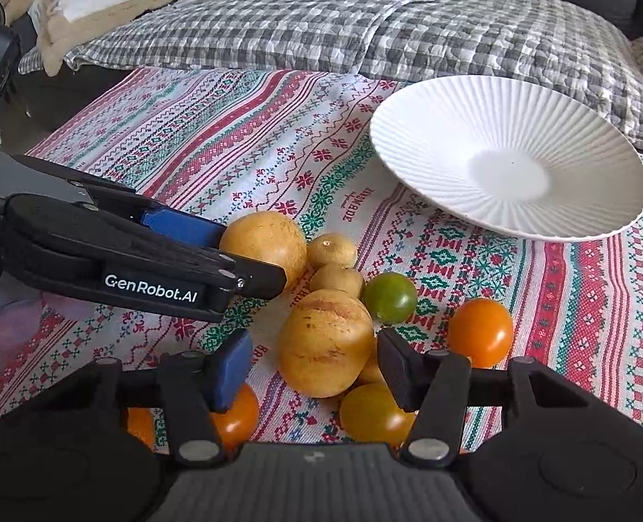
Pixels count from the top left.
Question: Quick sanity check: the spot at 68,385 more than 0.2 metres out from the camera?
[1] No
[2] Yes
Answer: [1] No

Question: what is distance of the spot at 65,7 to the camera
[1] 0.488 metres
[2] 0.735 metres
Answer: [2] 0.735 metres

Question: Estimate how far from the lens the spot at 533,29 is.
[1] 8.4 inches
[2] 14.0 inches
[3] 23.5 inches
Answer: [2] 14.0 inches

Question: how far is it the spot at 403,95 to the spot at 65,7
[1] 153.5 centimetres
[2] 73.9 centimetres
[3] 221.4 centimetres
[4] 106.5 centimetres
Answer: [4] 106.5 centimetres

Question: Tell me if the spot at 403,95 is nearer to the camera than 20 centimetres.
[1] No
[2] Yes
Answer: [1] No

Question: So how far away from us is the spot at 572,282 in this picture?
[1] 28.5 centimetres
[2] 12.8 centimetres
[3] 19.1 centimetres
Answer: [3] 19.1 centimetres

